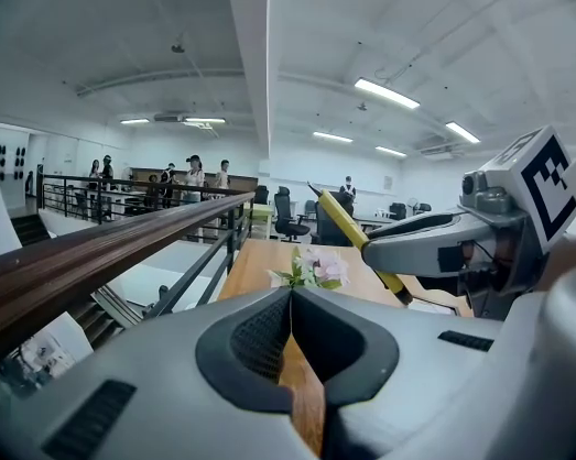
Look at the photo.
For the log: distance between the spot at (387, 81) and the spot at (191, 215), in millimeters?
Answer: 4235 millimeters
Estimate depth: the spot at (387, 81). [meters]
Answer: 2.330 meters
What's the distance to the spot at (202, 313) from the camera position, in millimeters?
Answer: 70 millimeters
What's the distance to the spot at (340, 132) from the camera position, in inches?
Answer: 192.8 inches
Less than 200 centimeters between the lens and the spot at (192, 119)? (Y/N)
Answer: N
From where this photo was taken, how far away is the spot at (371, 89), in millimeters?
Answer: 1959 millimeters
